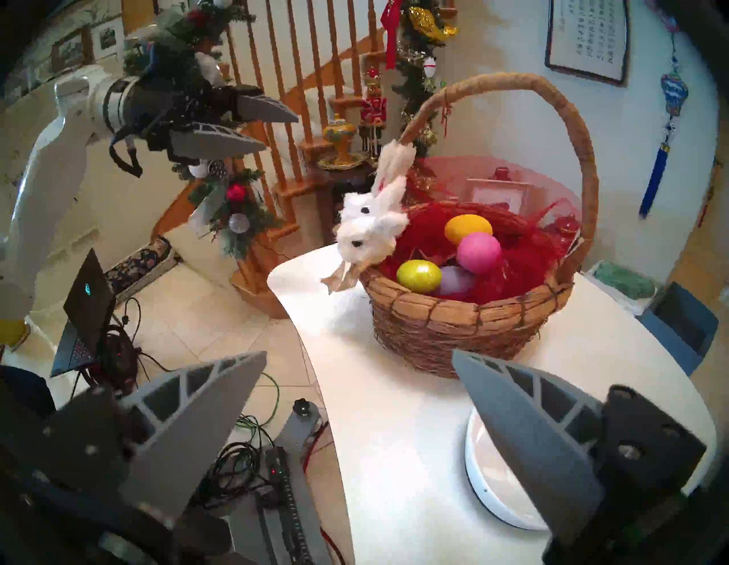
depth at pixel (499, 79):
20.7 cm.
depth reading for the shiny yellow-green egg seen at (418, 276):
26.6 cm.
the pale lilac egg seen at (455, 280) camera range:
27.4 cm.
